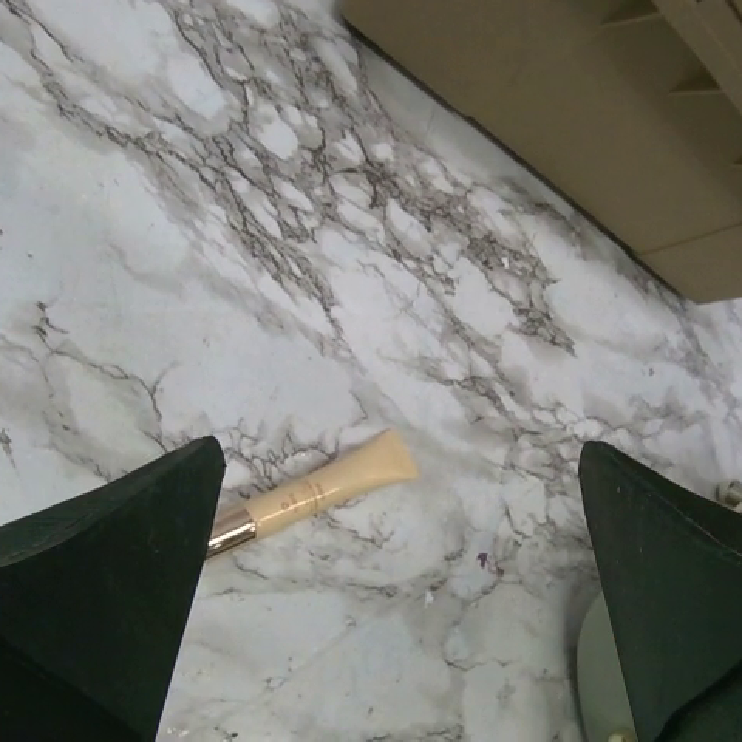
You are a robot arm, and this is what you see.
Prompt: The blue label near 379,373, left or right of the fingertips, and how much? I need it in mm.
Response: no blue label in this image

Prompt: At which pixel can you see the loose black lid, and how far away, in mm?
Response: not in view

